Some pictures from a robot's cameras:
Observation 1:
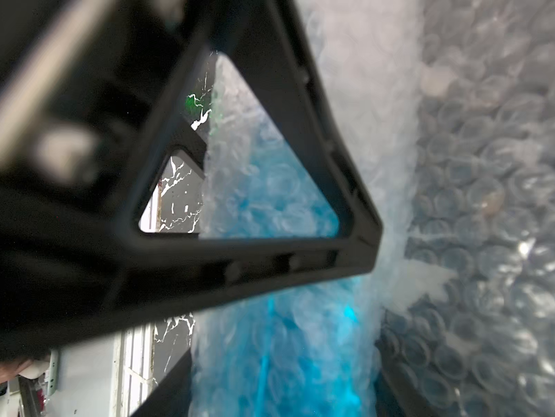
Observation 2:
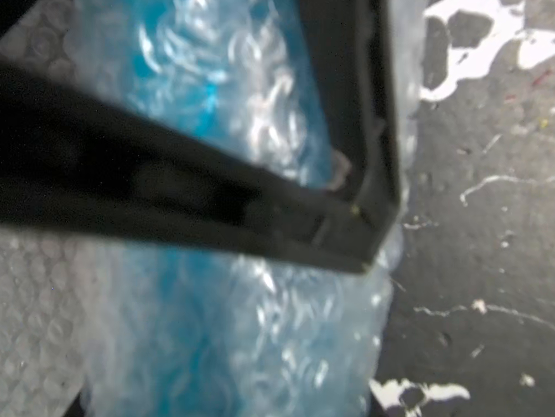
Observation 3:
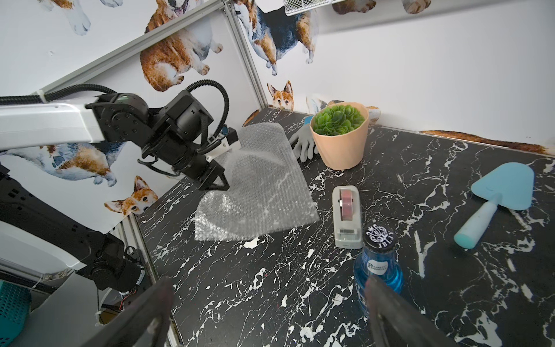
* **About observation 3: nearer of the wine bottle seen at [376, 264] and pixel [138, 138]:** the wine bottle seen at [376, 264]
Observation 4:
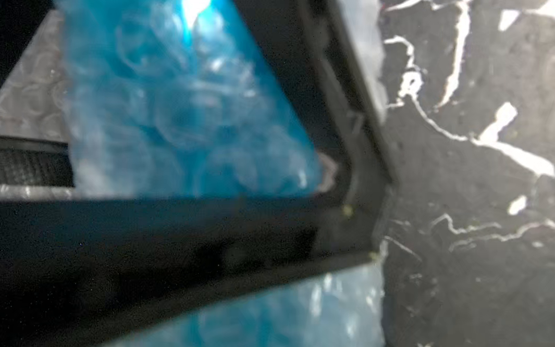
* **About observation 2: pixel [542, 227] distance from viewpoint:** 4.2 inches
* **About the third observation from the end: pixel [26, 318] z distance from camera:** 5.3 inches
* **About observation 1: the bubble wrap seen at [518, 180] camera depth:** 2.7 inches
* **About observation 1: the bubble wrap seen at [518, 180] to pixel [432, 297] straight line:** 1.7 inches
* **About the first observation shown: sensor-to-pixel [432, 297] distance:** 3.2 inches
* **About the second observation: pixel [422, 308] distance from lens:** 4.5 inches
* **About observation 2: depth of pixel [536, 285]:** 4.3 inches
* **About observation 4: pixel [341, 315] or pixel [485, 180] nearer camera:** pixel [341, 315]
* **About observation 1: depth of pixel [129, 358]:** 9.5 inches
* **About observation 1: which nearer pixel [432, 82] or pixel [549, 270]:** pixel [549, 270]
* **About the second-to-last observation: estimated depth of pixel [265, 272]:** 16.8 inches
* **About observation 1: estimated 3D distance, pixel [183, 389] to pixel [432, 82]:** 5.0 inches
